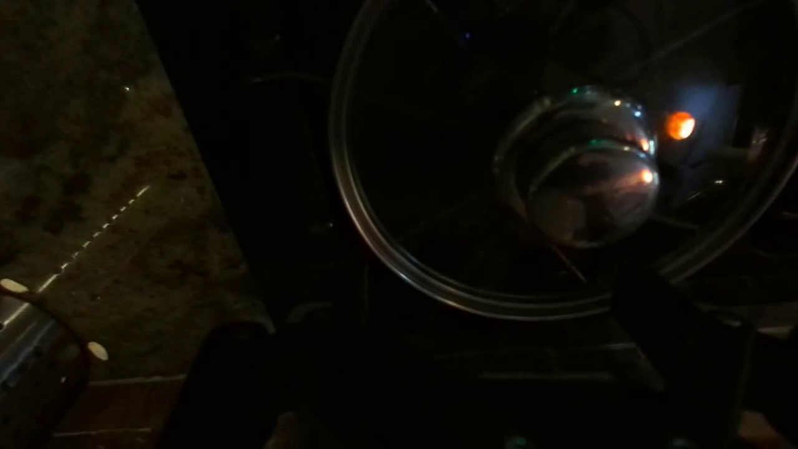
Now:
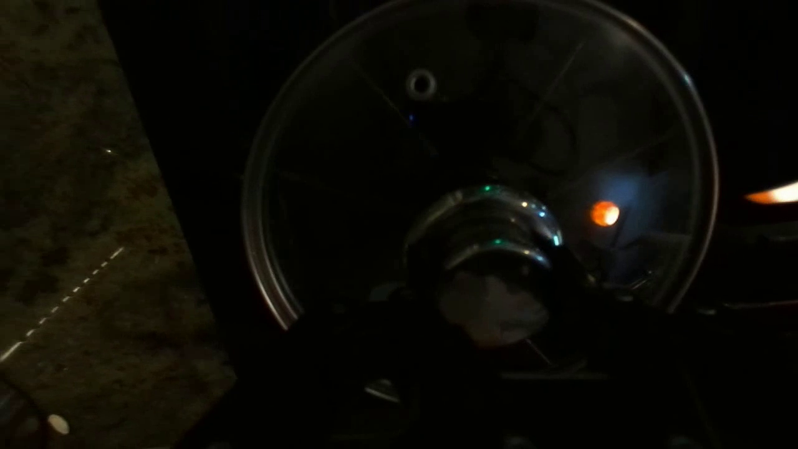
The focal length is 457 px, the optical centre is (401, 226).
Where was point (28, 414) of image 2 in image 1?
[69, 341]
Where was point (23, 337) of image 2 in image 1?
[58, 268]
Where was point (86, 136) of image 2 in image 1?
[94, 53]
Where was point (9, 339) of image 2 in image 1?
[43, 271]
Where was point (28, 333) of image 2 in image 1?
[63, 265]
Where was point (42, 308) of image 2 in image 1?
[69, 237]
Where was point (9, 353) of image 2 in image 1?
[47, 285]
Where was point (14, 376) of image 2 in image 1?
[51, 305]
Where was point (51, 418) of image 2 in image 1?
[90, 345]
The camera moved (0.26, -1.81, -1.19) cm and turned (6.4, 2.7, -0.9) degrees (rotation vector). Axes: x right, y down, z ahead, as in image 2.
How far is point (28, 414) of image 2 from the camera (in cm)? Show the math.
Match in image 1: (69, 341)
Lens distortion: small
Corrected for the turn = (69, 341) rotated by (-6.4, -2.7, 0.9) degrees = (20, 397)
Parallax in y = 397 - 414 = -17 px
Pixels from centre = 397 - 226 = 171 px
Depth = (focal length × move down - pixels from centre × move ahead) / parallax = (457 × (-1.81) - 171 × (-1.19)) / (-17) = (-827.17 - (-203.49)) / (-17) = -623.68 / (-17) = 36.7 cm
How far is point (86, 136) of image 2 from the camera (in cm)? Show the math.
Match in image 1: (94, 53)
Lens distortion: small
Corrected for the turn = (94, 53) rotated by (-6.4, -2.7, 0.9) degrees = (76, 100)
Parallax in y = 100 - 136 = -36 px
Pixels from centre = 100 - 226 = -126 px
Depth = (focal length × move down - pixels from centre × move ahead) / parallax = (457 × (-1.81) - (-126) × (-1.19)) / (-36) = (-827.17 - 149.94) / (-36) = -977.11 / (-36) = 27.1 cm
